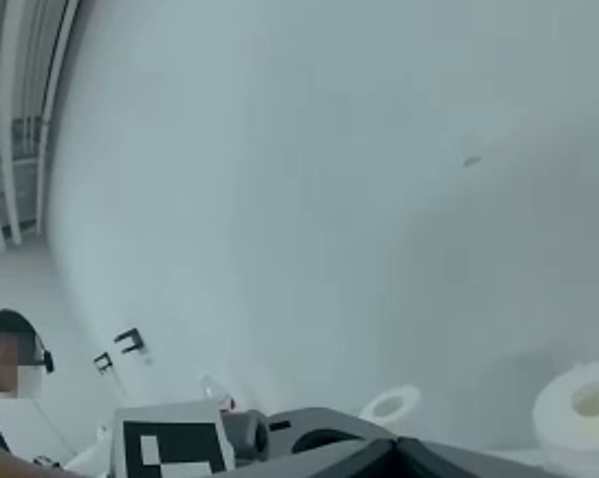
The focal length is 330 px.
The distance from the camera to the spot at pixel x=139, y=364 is 178.4 cm.
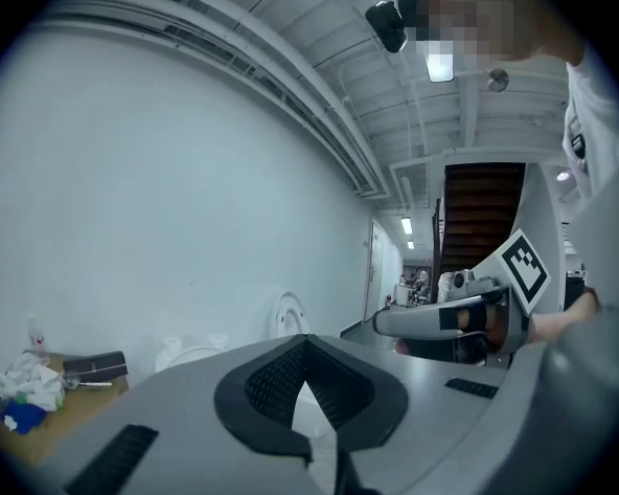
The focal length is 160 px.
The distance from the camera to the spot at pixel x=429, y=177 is 190.9 cm.
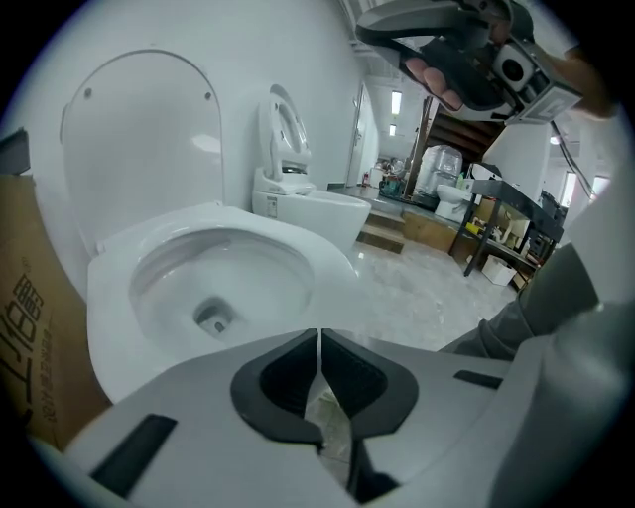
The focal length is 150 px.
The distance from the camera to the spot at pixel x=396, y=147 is 378.4 cm.
